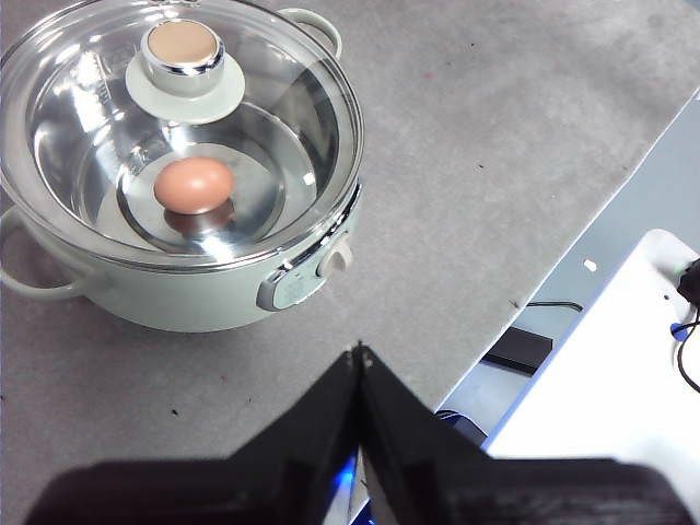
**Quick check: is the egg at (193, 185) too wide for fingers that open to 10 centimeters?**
Nope.

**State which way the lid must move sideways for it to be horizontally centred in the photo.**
right

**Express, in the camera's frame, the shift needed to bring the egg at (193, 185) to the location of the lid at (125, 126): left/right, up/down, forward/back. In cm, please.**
5.5 left, 4.8 up, 0.3 forward

